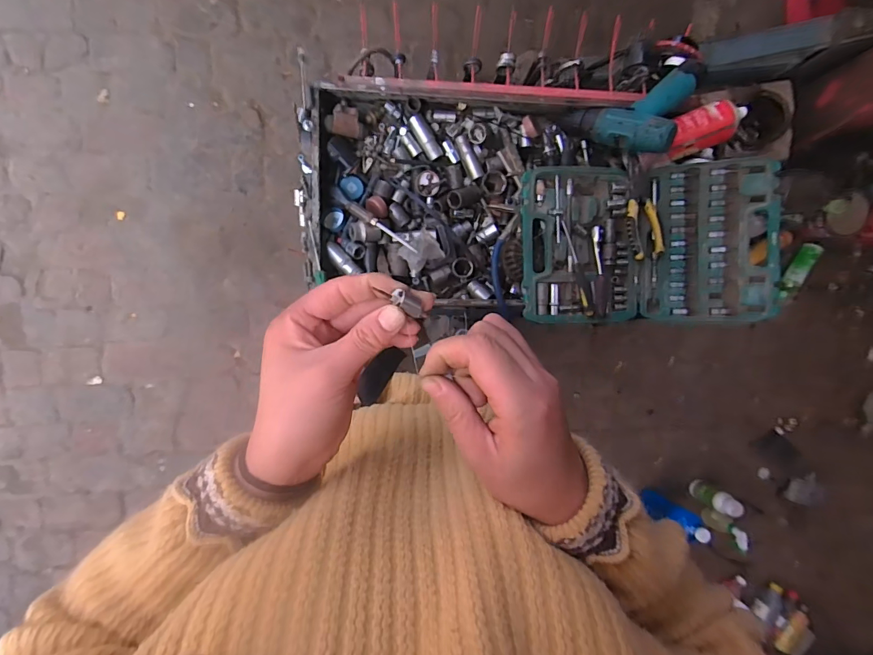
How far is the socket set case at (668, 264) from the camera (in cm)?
65.9
